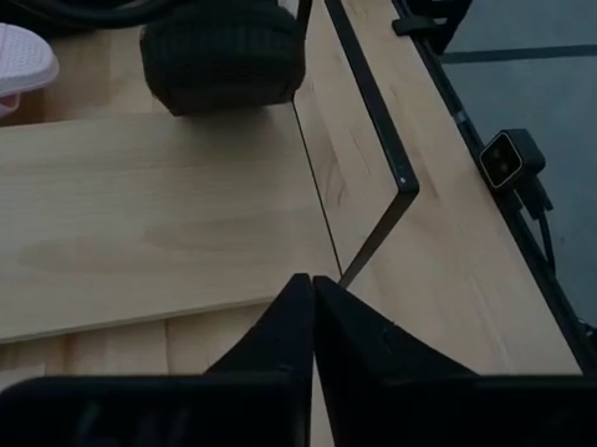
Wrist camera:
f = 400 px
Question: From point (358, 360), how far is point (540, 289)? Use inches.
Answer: 15.4 inches

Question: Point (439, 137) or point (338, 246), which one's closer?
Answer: Point (338, 246)

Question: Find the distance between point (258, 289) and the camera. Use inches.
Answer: 12.0 inches

